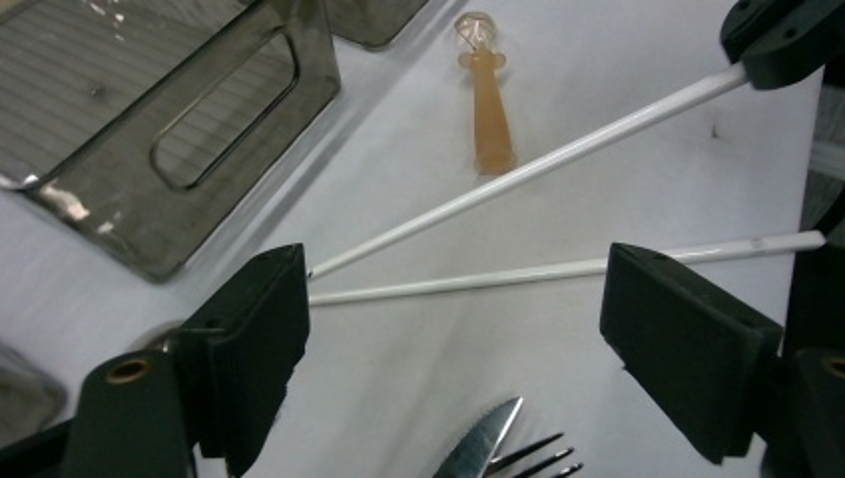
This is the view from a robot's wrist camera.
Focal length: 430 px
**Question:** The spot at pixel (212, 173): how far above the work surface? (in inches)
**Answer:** 1

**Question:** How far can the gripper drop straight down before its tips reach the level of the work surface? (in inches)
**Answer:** 3

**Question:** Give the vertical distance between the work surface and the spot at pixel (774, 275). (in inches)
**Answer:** 0

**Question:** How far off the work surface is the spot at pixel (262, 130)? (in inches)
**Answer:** 1

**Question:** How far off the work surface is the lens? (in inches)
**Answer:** 7

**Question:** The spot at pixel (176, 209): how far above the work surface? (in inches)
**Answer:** 1

